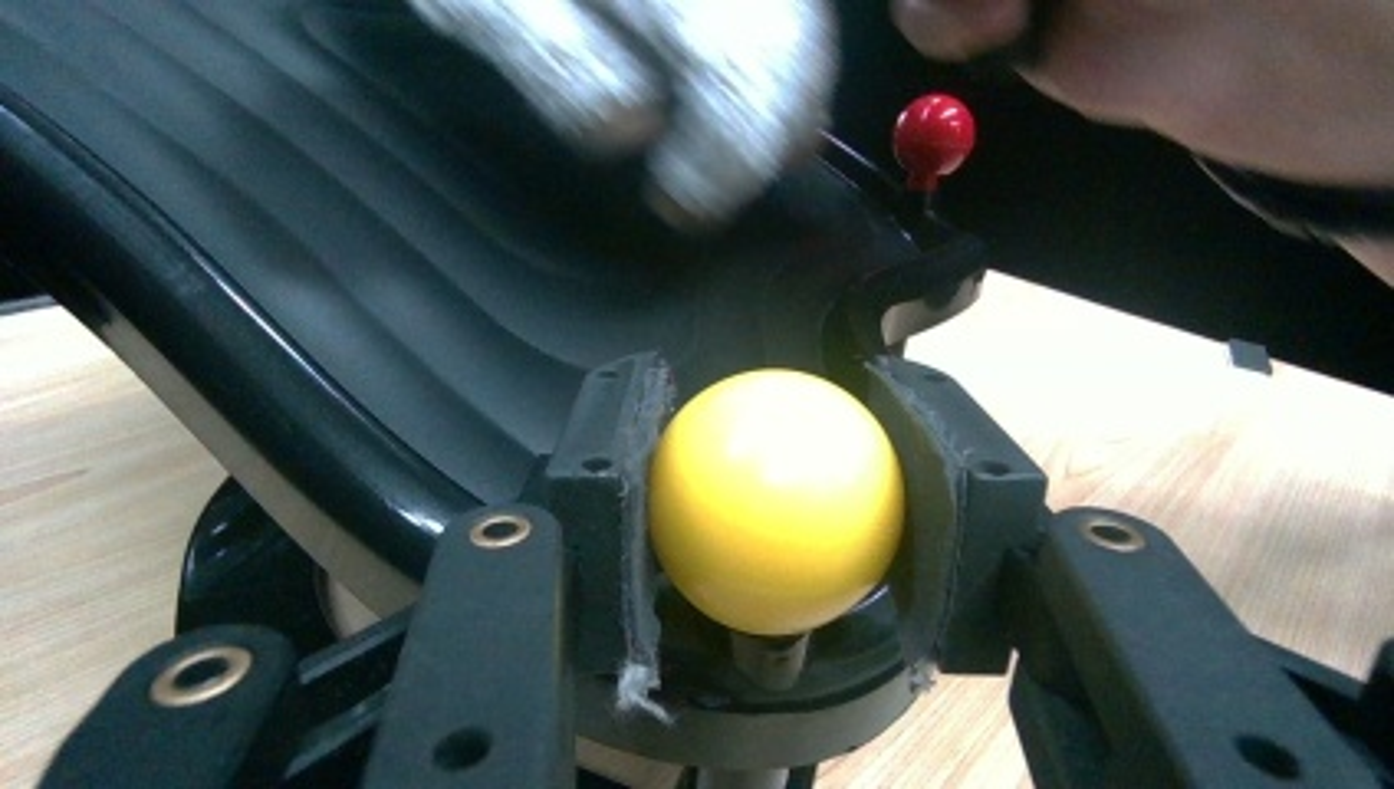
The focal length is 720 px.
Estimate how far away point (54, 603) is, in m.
0.235
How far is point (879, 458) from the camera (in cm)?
9.0
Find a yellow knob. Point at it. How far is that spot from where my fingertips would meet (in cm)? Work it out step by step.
Where the fingertips would meet: pixel (758, 442), depth ≈ 11.4 cm
Yellow knob: pixel (777, 498), depth ≈ 8.3 cm
Forward = object depth − fingertip depth = 8.3 − 11.4 = -3.1 cm
Right of the fingertips ≈ 0.0 cm
Down from the fingertips ≈ 0.4 cm
Total distance = √(forward² + right² + down²) = √((-3.1)² + 0.0² + 0.4²) = 3.1 cm
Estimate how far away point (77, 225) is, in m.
0.083
